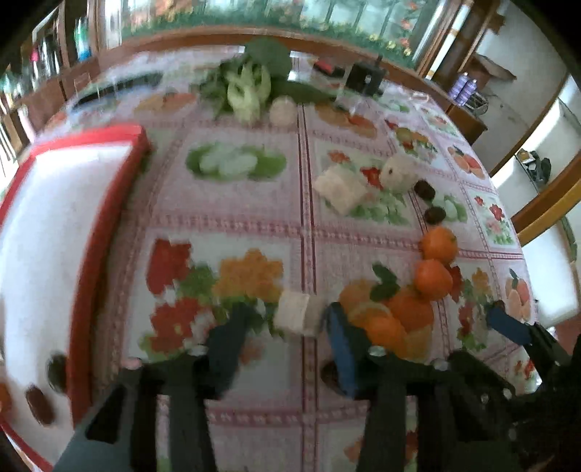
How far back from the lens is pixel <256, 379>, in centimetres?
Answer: 11.0cm
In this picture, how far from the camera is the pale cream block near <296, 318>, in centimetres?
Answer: 10.9cm
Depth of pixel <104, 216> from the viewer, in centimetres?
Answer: 10.4cm
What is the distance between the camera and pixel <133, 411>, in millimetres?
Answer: 42mm
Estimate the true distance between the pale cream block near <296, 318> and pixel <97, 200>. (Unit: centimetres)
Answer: 18.1cm
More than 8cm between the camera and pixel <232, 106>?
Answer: Yep
